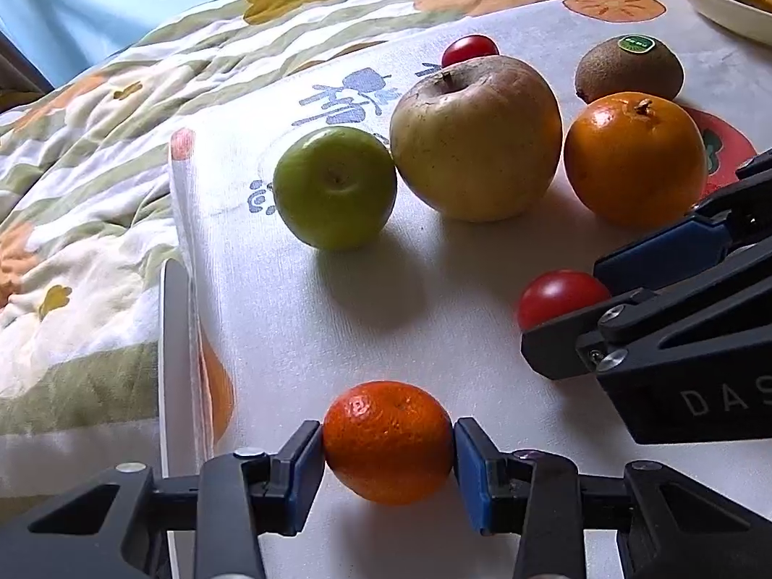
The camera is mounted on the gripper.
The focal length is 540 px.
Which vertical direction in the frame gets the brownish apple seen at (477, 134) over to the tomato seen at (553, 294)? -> down
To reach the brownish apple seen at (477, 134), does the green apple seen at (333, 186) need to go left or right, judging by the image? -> right
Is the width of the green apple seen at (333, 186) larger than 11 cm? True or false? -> false
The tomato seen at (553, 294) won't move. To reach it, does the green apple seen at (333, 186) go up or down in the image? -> down
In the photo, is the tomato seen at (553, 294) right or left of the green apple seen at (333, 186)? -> right
